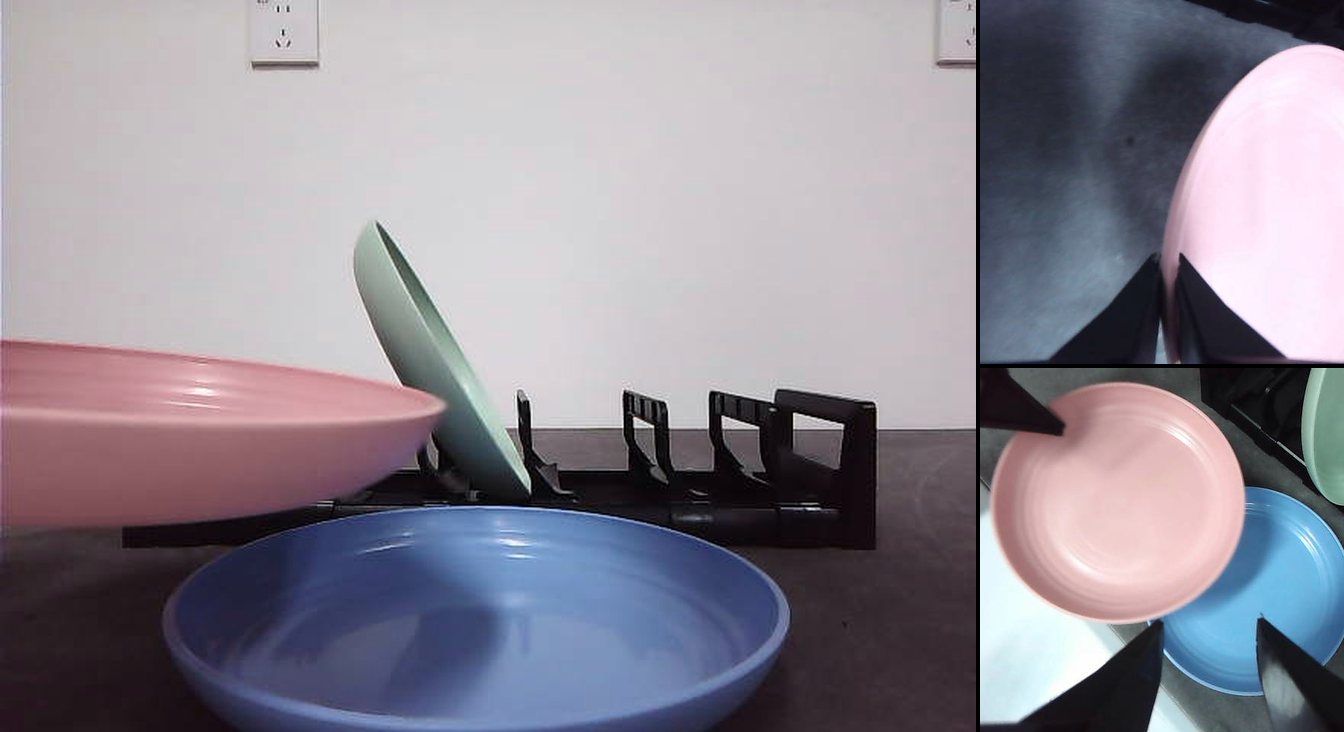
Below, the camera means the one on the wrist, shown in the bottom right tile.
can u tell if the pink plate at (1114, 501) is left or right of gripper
The answer is left.

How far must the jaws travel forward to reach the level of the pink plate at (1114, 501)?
17.0 centimetres along the approach axis.

